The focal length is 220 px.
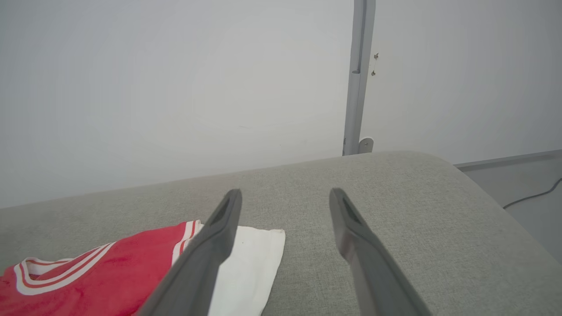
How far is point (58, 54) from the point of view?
0.38m

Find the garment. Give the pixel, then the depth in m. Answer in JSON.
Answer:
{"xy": [88, 276], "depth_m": 0.219}

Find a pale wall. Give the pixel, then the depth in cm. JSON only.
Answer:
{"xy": [175, 87], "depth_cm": 44.1}

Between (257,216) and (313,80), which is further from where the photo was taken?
(313,80)

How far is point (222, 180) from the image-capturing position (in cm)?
37.5

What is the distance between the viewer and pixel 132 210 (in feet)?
1.10

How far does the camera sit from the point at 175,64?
42.0cm

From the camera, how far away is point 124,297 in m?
0.20

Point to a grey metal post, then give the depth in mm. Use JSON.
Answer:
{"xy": [358, 74], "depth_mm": 523}

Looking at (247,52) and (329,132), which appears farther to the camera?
(329,132)

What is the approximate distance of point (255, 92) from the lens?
47.2 centimetres

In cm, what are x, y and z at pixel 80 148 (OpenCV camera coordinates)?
(-44.7, -1.9, 47.0)

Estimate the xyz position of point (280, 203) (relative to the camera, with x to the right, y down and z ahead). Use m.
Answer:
(-0.001, 0.067, 0.313)

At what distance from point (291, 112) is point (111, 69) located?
0.37 metres

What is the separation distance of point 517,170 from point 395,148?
1.874ft

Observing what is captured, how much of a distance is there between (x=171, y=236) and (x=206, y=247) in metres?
0.23

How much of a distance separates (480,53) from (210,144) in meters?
0.73

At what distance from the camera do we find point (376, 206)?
0.30m

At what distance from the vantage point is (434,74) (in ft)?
1.83

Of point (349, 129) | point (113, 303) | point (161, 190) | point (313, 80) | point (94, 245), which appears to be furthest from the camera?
point (349, 129)
